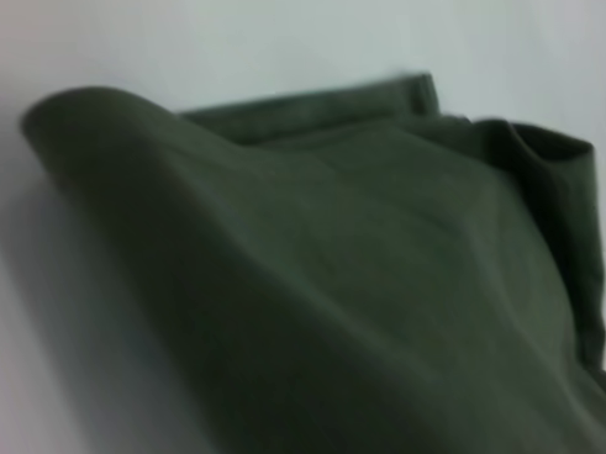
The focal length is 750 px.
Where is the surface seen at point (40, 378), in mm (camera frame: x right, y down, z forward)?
(-68, 39, 193)

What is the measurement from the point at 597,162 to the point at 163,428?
40.1 centimetres

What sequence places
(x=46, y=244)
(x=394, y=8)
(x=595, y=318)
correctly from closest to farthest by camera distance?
1. (x=46, y=244)
2. (x=394, y=8)
3. (x=595, y=318)

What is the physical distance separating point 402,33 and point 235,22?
4.59 inches

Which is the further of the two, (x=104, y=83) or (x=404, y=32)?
(x=404, y=32)

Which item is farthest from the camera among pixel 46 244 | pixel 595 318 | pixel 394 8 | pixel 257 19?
pixel 595 318

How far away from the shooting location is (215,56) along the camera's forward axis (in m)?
0.267

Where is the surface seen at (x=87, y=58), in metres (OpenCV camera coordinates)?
(-0.065, -0.051, 0.227)

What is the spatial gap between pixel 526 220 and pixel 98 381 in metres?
0.272

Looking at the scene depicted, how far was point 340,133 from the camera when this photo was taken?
31.8 cm

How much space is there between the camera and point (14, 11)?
0.212m

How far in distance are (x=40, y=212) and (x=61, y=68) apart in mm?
45

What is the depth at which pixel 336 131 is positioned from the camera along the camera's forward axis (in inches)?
12.47

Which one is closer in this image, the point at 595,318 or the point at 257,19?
the point at 257,19

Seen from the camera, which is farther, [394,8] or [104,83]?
[394,8]

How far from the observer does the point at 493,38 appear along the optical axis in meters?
0.441

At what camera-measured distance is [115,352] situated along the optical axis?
0.693 feet

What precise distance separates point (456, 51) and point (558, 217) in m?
0.107

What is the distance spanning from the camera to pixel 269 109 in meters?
0.281

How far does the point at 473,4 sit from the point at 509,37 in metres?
0.040

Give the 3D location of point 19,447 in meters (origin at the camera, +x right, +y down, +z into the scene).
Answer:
(-0.071, 0.055, 0.186)

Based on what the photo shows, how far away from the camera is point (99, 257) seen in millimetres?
214

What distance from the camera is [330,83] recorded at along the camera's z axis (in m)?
0.315
